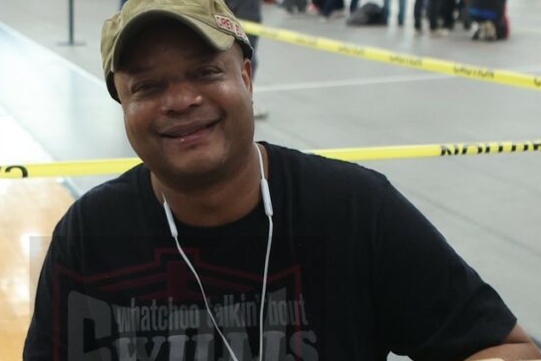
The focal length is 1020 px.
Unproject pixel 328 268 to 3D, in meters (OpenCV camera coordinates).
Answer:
(0.10, 0.15, 1.75)

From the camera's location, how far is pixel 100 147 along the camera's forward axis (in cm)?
658

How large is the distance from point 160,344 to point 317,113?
6.12 metres

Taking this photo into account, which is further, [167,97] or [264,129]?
[264,129]

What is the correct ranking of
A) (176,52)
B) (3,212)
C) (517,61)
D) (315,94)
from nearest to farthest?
(176,52), (3,212), (315,94), (517,61)

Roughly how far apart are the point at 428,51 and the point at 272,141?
4850 mm

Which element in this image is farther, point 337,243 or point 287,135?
point 287,135

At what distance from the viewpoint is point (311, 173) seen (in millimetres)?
1809

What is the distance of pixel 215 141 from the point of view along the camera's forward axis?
170 centimetres

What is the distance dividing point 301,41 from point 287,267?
4584 mm

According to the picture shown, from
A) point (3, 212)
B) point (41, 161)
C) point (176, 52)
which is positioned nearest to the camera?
point (176, 52)

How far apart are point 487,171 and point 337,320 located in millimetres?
4636

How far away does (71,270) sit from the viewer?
1.74m

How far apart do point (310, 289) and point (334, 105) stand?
6409 millimetres

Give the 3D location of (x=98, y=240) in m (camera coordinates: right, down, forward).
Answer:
(-0.30, 0.10, 1.75)

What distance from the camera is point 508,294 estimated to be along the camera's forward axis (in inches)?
168

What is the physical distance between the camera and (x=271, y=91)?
8.69m

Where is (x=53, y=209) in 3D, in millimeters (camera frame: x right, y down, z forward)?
(-1160, 156, 5376)

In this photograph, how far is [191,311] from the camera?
1.71 metres

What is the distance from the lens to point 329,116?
25.1 feet

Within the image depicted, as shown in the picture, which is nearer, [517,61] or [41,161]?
[41,161]

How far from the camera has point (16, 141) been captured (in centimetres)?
684

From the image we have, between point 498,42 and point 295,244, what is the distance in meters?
10.8
